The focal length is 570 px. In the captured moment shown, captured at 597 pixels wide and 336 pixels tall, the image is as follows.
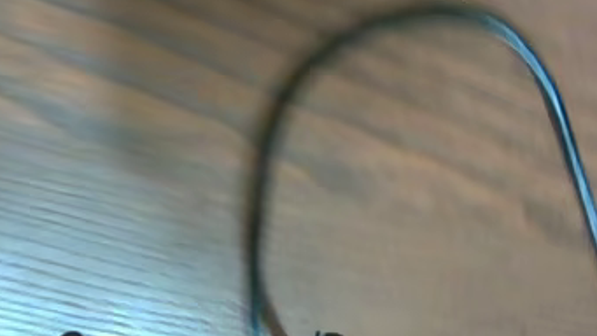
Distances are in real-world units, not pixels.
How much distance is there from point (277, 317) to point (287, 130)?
6.5 cm

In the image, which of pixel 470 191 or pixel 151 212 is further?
pixel 470 191

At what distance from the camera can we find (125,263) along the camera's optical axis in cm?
18.2

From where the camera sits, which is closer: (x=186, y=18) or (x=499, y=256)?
(x=186, y=18)

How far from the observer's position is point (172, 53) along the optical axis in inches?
6.97

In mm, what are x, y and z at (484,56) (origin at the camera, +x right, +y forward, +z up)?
(62, 207, 38)

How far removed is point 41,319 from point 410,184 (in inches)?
5.24

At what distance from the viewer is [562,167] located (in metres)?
0.22

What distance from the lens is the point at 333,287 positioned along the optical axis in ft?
0.67

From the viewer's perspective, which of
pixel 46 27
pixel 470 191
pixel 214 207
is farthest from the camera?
pixel 470 191

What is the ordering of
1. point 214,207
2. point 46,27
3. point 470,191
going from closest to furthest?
point 46,27, point 214,207, point 470,191

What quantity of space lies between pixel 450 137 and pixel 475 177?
0.02m

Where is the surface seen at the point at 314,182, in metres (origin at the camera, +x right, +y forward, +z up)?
(0.005, 0.196, -0.005)

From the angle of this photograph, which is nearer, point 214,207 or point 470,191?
point 214,207

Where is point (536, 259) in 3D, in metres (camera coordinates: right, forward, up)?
(0.085, 0.223, -0.033)

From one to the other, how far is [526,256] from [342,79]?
0.10 meters

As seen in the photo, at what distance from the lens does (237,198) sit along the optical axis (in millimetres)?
189

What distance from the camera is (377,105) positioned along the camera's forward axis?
19.9 cm

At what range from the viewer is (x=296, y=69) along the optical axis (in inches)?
7.45

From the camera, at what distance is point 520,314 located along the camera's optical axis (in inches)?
8.85

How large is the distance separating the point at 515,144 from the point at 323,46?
3.08 inches

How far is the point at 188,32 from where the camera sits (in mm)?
178

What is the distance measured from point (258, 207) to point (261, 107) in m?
0.03
